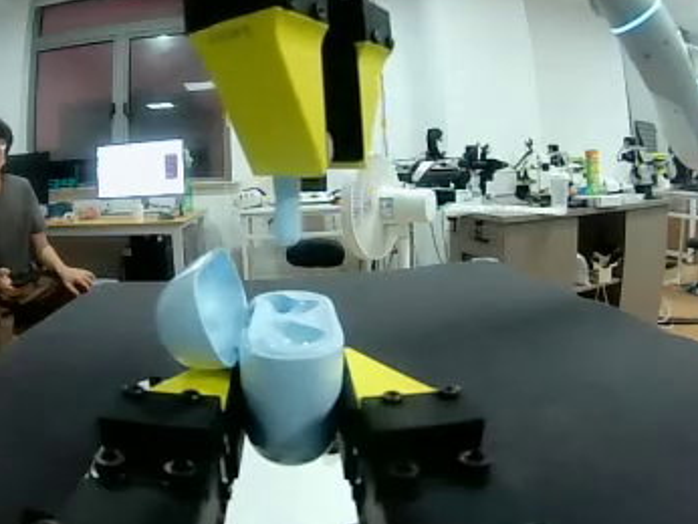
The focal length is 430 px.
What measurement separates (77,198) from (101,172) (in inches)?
14.26

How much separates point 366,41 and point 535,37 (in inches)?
130.32

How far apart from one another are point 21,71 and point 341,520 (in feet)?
11.35

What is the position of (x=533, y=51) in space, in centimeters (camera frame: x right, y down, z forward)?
(143.0, -147.8, 266.1)

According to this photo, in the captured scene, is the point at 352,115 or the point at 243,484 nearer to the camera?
the point at 352,115

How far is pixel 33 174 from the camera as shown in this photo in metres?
1.92

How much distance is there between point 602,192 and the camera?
156.7 centimetres

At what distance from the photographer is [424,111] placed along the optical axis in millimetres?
2694

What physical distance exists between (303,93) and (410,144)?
109.16 inches

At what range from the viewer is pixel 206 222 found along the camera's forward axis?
256.5 centimetres

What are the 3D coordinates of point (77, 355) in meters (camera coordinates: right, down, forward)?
(-0.257, 0.103, 0.347)

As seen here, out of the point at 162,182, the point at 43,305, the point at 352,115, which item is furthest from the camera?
the point at 162,182

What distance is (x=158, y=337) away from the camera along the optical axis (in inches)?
16.43

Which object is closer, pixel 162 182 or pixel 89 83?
pixel 162 182

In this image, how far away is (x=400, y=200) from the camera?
1.21 meters

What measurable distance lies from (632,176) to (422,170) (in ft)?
3.23

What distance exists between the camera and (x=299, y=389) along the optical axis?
9.6 centimetres

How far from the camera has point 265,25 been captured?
2.63 inches

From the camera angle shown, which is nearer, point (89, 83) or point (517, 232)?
point (517, 232)

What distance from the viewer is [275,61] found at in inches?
2.86

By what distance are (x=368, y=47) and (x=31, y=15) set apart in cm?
352.1

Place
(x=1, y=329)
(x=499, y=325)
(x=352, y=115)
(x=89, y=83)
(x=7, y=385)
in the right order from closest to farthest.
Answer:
(x=352, y=115) < (x=7, y=385) < (x=499, y=325) < (x=1, y=329) < (x=89, y=83)

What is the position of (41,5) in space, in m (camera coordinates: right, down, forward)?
(-2.263, -1.850, 2.095)
